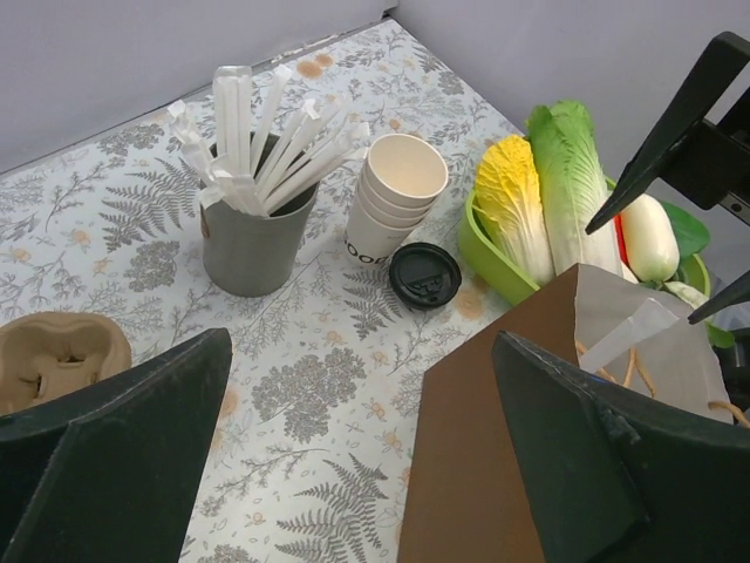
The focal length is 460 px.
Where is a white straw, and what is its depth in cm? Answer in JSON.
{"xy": [283, 73], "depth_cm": 41.2}
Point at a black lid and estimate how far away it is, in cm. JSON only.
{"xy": [423, 272], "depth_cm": 59.7}
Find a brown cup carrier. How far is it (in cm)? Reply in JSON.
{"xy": [55, 354], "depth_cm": 40.7}
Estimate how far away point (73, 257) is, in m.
0.492
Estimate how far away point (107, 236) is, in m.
0.514
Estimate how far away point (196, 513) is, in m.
0.419
